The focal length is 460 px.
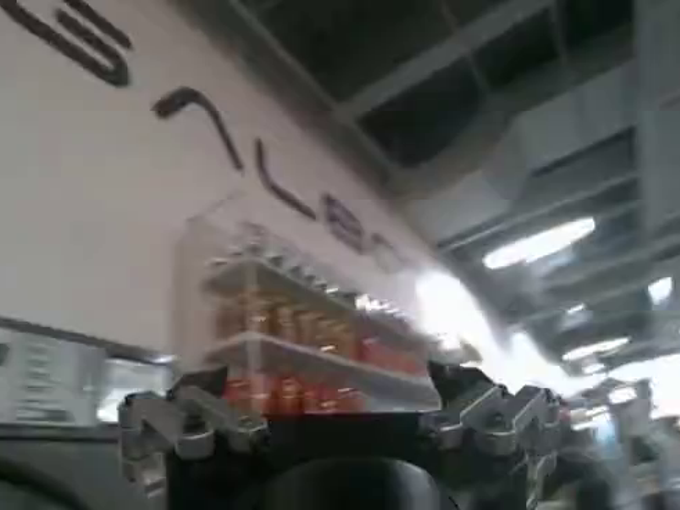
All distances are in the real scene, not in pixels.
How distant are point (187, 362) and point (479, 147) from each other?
380.7cm

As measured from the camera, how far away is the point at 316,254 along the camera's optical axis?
304.0cm

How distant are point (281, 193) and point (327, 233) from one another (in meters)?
0.535

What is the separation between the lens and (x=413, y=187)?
504.4 cm

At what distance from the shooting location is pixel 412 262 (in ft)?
15.880

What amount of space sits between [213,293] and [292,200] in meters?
1.313

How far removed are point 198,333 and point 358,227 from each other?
91.01 inches

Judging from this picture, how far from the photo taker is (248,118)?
291.6cm

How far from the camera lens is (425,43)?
11.610 feet

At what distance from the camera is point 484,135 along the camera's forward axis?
4.621 meters

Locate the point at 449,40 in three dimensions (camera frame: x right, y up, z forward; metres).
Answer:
(0.811, 1.592, 3.495)

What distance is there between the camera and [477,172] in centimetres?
462.6

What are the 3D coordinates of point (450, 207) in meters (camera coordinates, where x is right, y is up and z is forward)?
(1.216, 0.525, 5.172)

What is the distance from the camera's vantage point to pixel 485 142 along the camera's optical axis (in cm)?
459.5

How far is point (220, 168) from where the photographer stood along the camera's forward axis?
242.1cm

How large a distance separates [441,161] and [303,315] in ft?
10.633

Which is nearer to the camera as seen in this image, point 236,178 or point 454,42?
point 236,178

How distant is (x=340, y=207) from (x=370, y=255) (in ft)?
1.643

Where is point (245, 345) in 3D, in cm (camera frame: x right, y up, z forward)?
(-34.4, -33.0, 164.5)
